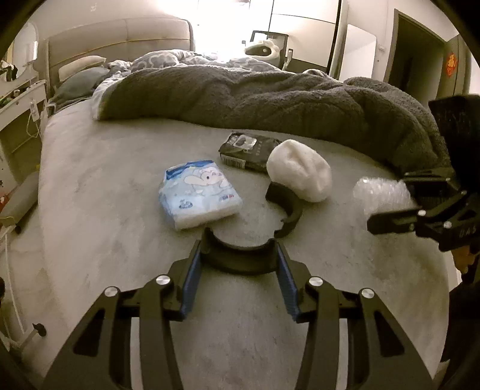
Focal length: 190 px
### need width of the blue-and-white tissue pack at x=197, y=193
Report lengths in cm. A rough figure will do. Write numbers in words.
Six centimetres

### Estimate the real-world distance between the blue-and-white tissue pack at x=197, y=193 and the rumpled dark grey blanket at x=270, y=99. Report lengths in cm. A rough figure will do. Write numbers in words.
Twenty-two centimetres

### What's the length of the vector from the dark packet at x=246, y=150 to the white fluffy ball at x=300, y=175 in cm? A rough figure will do. Write numbers in words.
Eight centimetres

### Say the depth of the rumpled dark grey blanket at x=270, y=99. Report lengths in cm. A rough figure will do. Write numbers in words.
Twenty-seven centimetres

### From the camera, how far is the dark packet at x=246, y=150 in cm? A rough figure will do. Write numbers in words.
Twenty centimetres

